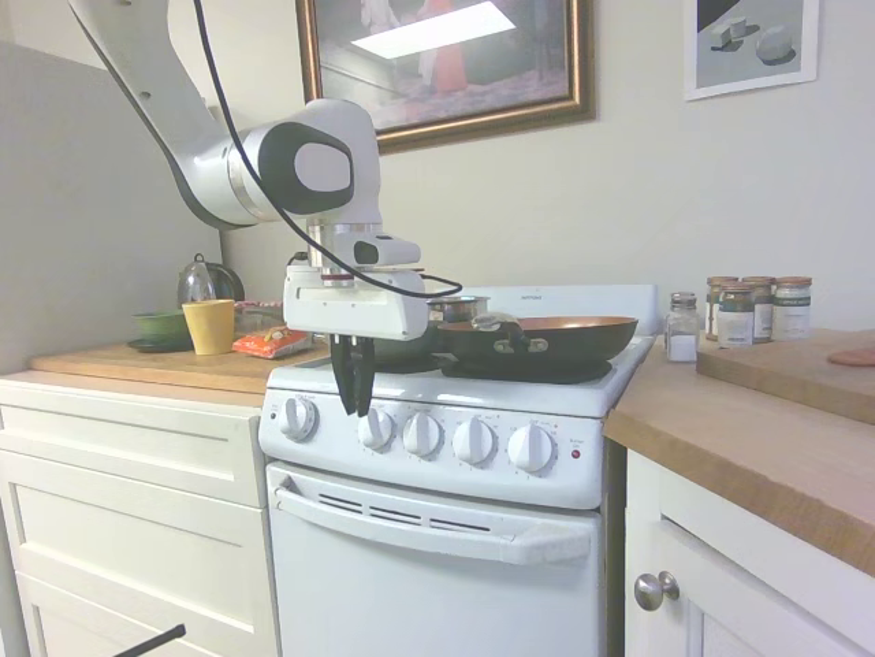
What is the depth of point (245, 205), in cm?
52.3
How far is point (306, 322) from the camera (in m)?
0.650
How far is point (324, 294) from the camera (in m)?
0.631
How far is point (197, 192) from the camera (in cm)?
54.7
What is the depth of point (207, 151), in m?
0.534
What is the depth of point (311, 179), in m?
0.506
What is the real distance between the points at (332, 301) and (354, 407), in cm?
12.5
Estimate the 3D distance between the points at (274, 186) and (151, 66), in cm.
15.9
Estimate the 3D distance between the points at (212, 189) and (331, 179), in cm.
11.9
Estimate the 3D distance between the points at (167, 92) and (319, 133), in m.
0.148
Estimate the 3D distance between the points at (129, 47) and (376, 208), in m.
0.264
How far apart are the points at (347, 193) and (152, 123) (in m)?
0.195
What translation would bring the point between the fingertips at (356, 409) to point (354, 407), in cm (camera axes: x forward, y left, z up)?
-1.5, -0.1, 0.5
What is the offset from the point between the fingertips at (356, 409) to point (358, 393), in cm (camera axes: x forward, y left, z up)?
-1.8, -0.6, 2.2
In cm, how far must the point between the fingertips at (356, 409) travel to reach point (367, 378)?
4.3
